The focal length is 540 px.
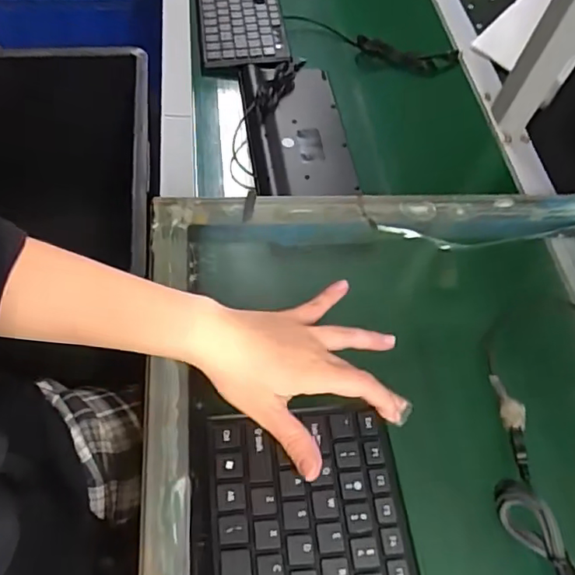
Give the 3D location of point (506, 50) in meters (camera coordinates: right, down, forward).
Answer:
(0.364, -0.400, 0.923)

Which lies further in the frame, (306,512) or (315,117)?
(315,117)

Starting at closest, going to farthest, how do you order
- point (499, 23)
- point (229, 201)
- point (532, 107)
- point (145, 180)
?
point (229, 201)
point (145, 180)
point (532, 107)
point (499, 23)

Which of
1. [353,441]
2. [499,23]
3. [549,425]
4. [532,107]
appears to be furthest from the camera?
[499,23]

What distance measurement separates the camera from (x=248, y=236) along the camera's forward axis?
47.9 centimetres

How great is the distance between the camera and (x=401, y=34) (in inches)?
44.32

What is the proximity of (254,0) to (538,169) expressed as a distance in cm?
47.1

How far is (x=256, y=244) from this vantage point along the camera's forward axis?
1.573 ft

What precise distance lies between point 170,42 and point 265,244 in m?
1.137

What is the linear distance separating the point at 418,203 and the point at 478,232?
0.060 meters

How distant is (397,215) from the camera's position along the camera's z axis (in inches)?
20.03

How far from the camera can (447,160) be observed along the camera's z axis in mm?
781

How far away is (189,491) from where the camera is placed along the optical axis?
14.27 inches

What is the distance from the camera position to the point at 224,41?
2.445ft

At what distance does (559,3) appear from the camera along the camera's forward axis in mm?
640

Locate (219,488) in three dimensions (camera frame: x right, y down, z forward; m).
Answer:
(-0.045, 0.127, 0.344)

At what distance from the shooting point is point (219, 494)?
1.124 feet

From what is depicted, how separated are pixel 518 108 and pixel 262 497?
615mm

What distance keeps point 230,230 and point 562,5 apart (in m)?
0.486

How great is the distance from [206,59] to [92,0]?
0.857 m

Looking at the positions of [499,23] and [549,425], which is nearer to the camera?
[549,425]

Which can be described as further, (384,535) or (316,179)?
(316,179)

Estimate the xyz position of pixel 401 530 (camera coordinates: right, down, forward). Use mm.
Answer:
(68, 147, 341)
